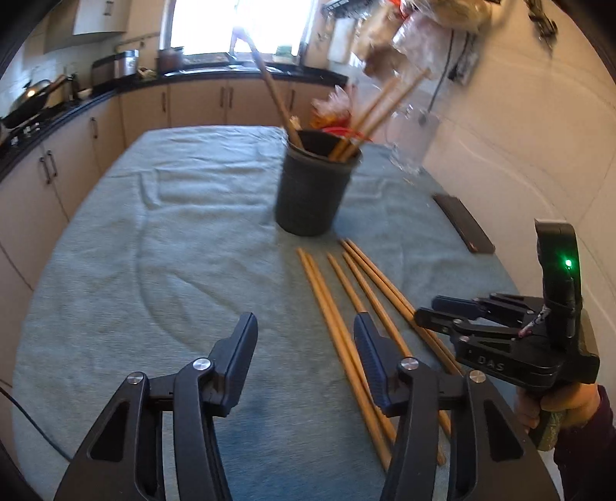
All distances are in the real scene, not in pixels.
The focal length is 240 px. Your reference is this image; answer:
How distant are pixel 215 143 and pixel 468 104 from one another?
66.4 centimetres

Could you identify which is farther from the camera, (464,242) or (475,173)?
(475,173)

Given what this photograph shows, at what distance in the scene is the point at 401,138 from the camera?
0.464 meters

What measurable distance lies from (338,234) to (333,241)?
17 mm

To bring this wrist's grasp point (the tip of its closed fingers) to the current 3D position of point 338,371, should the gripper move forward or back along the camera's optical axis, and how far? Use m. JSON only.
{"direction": "forward", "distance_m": 0.041}

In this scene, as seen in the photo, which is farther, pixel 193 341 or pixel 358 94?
pixel 358 94

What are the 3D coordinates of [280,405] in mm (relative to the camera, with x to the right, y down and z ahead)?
(-19, 107, 145)

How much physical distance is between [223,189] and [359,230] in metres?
0.190

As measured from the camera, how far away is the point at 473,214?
507 mm

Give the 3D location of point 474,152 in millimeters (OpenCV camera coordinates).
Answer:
(448, -277, 468)

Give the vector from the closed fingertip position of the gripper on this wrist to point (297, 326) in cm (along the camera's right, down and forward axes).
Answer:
(-0.7, 2.4, 6.3)

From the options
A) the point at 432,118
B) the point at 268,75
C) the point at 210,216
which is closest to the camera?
the point at 268,75

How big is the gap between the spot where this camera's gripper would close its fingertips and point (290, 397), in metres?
0.072

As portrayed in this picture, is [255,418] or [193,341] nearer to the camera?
[255,418]

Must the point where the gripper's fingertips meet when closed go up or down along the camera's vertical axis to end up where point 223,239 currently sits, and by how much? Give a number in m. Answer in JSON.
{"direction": "up", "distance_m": 0.053}

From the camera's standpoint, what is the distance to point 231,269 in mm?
219

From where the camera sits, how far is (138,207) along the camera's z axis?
0.247 m

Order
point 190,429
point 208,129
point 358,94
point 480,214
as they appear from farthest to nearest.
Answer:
1. point 358,94
2. point 480,214
3. point 208,129
4. point 190,429

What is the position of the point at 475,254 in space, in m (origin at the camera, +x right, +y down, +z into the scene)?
(0.287, -0.004, 0.327)

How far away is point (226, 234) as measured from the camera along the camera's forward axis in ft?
0.811

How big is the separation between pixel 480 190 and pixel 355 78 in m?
1.024

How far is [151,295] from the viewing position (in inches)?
7.05

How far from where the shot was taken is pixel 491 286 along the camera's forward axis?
282mm

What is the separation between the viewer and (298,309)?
0.205m

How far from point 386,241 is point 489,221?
395mm

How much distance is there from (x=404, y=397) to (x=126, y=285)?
0.769ft

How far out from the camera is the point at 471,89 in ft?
1.344
